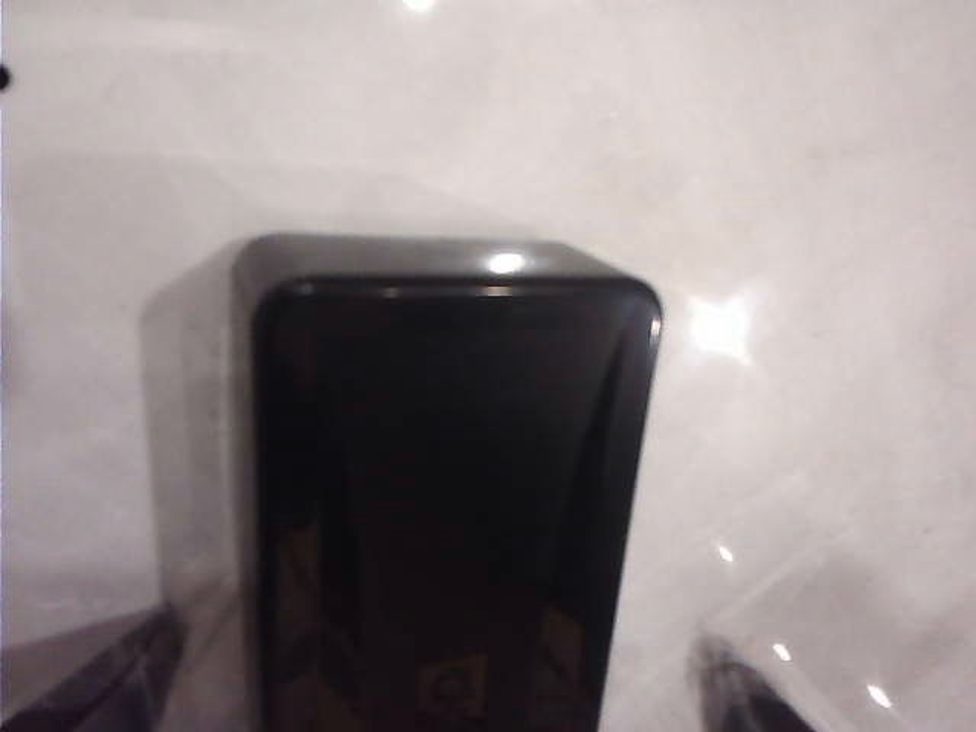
in this photo, which way does the black eraser located at (453,490) have to slide to end up at the whiteboard located at (792,183): right or left?
Answer: Right
Which vertical direction in the image takes the gripper toward the black eraser located at (453,490), down or up?
Answer: Up
On screen, must the whiteboard located at (792,183) move down or up to reach the black eraser located at (453,490)?
Answer: Down
